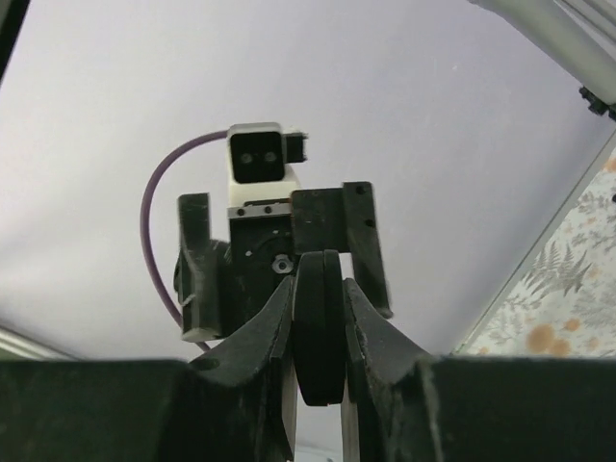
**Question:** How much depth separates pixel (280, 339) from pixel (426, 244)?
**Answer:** 70.2 cm, approximately.

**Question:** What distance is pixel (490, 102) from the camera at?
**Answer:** Approximately 72.4 cm.

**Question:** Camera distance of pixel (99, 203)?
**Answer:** Looks like 74.9 cm.

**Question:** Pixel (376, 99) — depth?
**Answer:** I'd estimate 71.7 cm.

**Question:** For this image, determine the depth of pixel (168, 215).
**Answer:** Around 76.2 cm.

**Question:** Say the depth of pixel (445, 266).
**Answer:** About 80.6 cm.

